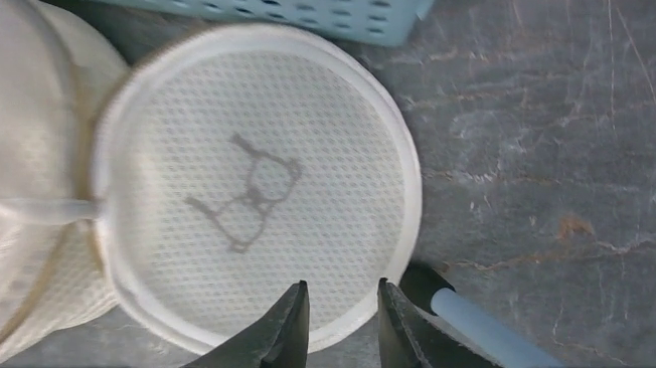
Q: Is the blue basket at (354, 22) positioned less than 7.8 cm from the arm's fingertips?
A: Nope
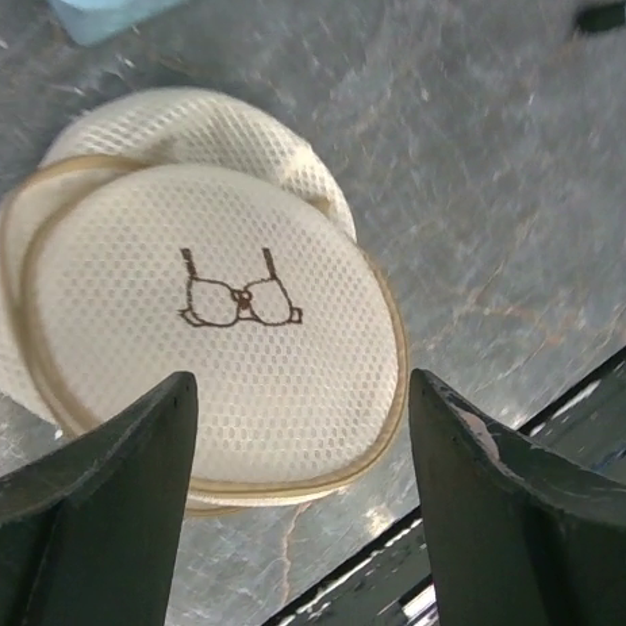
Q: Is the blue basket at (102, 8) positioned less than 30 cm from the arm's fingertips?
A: Yep
